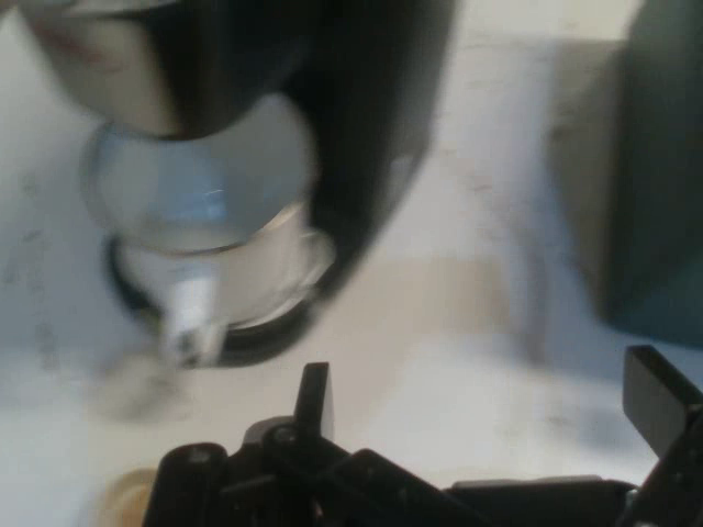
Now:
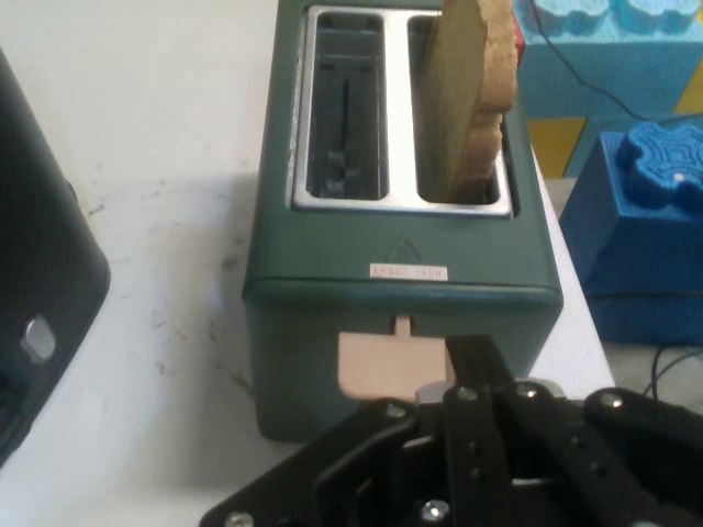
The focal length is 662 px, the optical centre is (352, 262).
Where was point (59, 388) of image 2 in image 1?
[385, 231]
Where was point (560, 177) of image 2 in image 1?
out of view
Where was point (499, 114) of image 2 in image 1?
out of view
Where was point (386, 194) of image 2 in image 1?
out of view
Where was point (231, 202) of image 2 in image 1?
[555, 68]
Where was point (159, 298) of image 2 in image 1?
[482, 158]
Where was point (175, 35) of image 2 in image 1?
out of view
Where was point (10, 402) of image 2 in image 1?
[355, 235]
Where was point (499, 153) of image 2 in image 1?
out of view
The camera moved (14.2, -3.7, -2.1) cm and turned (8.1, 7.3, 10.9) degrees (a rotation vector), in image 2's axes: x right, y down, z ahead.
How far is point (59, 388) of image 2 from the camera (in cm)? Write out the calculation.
In image 1: (385, 231)
Lens distortion: small
Corrected for the turn = (385, 231) rotated by (-8.1, -7.3, -10.9) degrees = (303, 327)
Shift in x = 303 - 59 = 244 px
Pixels from centre = 303 - 352 = -49 px
Depth = (focal length · move right - pixels from centre · move ahead) / shift = (662 · 14.2 - (-49) · (-2.1)) / 244 = (9400.4 - 102.9) / 244 = 9297.5 / 244 = 38.1 cm
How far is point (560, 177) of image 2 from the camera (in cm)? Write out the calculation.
In image 1: out of view, so can't triangulate
Depth by eye ≈ 128.5 cm
